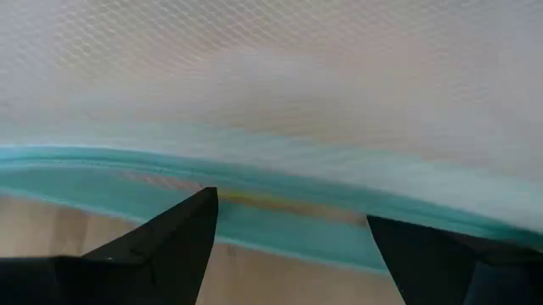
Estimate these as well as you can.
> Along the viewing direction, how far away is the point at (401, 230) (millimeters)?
82 millimeters or so.
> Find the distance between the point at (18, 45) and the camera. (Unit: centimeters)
Estimated at 11.9 centimeters.
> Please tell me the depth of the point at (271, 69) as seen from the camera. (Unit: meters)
It's 0.132 meters away.
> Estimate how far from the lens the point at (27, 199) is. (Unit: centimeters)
Roughly 12.2 centimeters.
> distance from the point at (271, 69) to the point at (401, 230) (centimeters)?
9.0 centimeters
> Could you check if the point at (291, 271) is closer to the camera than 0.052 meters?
No.
